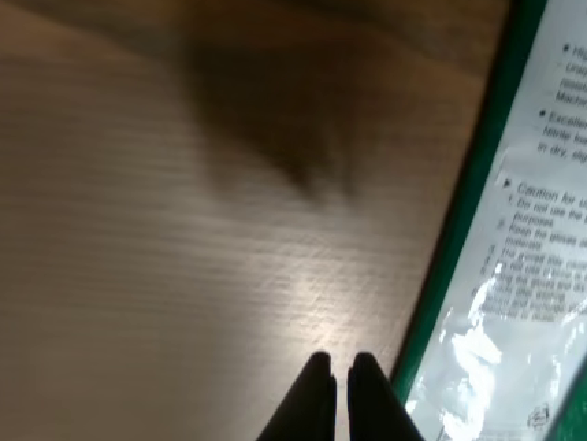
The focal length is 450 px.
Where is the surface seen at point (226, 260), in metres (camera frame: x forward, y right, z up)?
(0.132, -0.019, -0.012)

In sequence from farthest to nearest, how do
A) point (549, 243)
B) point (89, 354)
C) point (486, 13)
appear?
point (89, 354)
point (549, 243)
point (486, 13)

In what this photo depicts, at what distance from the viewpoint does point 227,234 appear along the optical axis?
12.9 centimetres

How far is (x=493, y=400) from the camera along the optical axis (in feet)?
0.46

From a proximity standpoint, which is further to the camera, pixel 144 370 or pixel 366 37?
pixel 144 370

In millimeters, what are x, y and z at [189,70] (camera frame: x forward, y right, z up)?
(112, -25, 37)

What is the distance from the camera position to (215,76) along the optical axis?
11.2 centimetres

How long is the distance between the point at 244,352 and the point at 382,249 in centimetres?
5.6

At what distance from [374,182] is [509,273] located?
0.05 m

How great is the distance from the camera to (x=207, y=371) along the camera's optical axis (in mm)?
149

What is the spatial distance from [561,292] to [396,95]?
82 mm

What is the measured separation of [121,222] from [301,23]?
7.2 centimetres

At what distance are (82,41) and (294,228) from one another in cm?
6.9

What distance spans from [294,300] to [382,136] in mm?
56

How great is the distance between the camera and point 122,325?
14.2 centimetres

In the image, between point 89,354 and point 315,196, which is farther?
point 89,354

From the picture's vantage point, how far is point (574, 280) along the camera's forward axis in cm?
13.0

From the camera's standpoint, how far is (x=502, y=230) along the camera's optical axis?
125 mm

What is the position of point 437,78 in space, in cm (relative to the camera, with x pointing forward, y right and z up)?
(11.0, 3.7, 3.6)

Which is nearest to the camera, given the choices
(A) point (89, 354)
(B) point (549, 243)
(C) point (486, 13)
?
(C) point (486, 13)

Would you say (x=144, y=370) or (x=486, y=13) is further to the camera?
(x=144, y=370)

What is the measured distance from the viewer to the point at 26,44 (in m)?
0.11

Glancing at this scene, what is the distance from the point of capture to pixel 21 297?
139 millimetres
